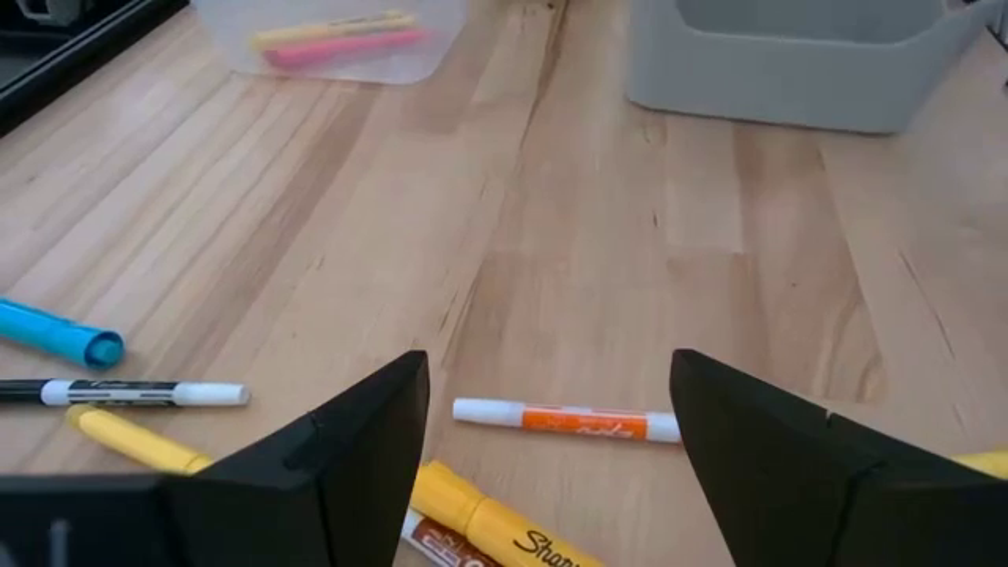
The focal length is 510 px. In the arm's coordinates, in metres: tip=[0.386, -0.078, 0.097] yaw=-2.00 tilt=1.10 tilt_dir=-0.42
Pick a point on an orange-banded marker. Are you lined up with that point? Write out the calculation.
Orange-banded marker: pixel (570, 421)
Where the gripper would land if it went straight down: (545, 531)
Gap right in the picture ≈ 0.011 m
Gap up in the picture ≈ 0.038 m
Picture right, in the arm's axes = (cos(yaw), sin(yaw)) = (cos(-2.00), sin(-2.00)) = (-0.416, -0.909)
Picture up, in the arm's axes = (-sin(yaw), cos(yaw)) = (0.909, -0.416)
Move = gap right · picture right + gap up · picture up = 0.011 · (-0.416, -0.909) + 0.038 · (0.909, -0.416) = (0.030, -0.026) m
Goal = tip + move = (0.386, -0.078) + (0.030, -0.026) = (0.416, -0.104) m
Length of the move = √(0.030² + (-0.026)²) = 0.040 m
Lined up (within 0.02 m)? 0.040 ≥ 0.02, so no
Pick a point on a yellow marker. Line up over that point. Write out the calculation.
Yellow marker: pixel (471, 520)
Where the gripper would land if it went straight down: (545, 531)
Gap right in the picture ≈ -0.025 m
Gap up in the picture ≈ 0.000 m
Picture right, in the arm's axes = (cos(yaw), sin(yaw)) = (cos(-2.00), sin(-2.00)) = (-0.416, -0.909)
Picture up, in the arm's axes = (-sin(yaw), cos(yaw)) = (0.909, -0.416)
Move = gap right · picture right + gap up · picture up = -0.025 · (-0.416, -0.909) + 0.000 · (0.909, -0.416) = (0.010, 0.023) m
Goal = tip + move = (0.386, -0.078) + (0.010, 0.023) = (0.396, -0.055) m
Length of the move = √(0.010² + 0.023²) = 0.025 m
Lined up before the move (within 0.02 m)? 0.025 ≥ 0.02, so no
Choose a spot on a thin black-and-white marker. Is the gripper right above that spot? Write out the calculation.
Thin black-and-white marker: pixel (128, 392)
Where the gripper would land if it went straight down: (545, 531)
Gap right in the picture ≈ -0.177 m
Gap up in the picture ≈ 0.055 m
Picture right, in the arm's axes = (cos(yaw), sin(yaw)) = (cos(-2.00), sin(-2.00)) = (-0.416, -0.909)
Picture up, in the arm's axes = (-sin(yaw), cos(yaw)) = (0.909, -0.416)
Move = gap right · picture right + gap up · picture up = -0.177 · (-0.416, -0.909) + 0.055 · (0.909, -0.416) = (0.124, 0.138) m
Goal = tip + move = (0.386, -0.078) + (0.124, 0.138) = (0.510, 0.060) m
Length of the move = √(0.124² + 0.138²) = 0.186 m
Lined up (within 0.02 m)? 0.186 ≥ 0.02, so no
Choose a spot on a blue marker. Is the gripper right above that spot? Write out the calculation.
Blue marker: pixel (57, 333)
Where the gripper would land if it went straight down: (545, 531)
Gap right in the picture ≈ -0.220 m
Gap up in the picture ≈ 0.083 m
Picture right, in the arm's axes = (cos(yaw), sin(yaw)) = (cos(-2.00), sin(-2.00)) = (-0.416, -0.909)
Picture up, in the arm's axes = (-sin(yaw), cos(yaw)) = (0.909, -0.416)
Move = gap right · picture right + gap up · picture up = -0.220 · (-0.416, -0.909) + 0.083 · (0.909, -0.416) = (0.167, 0.165) m
Goal = tip + move = (0.386, -0.078) + (0.167, 0.165) = (0.553, 0.087) m
Length of the move = √(0.167² + 0.165²) = 0.235 m
Lined up (within 0.02 m)? 0.235 ≥ 0.02, so no
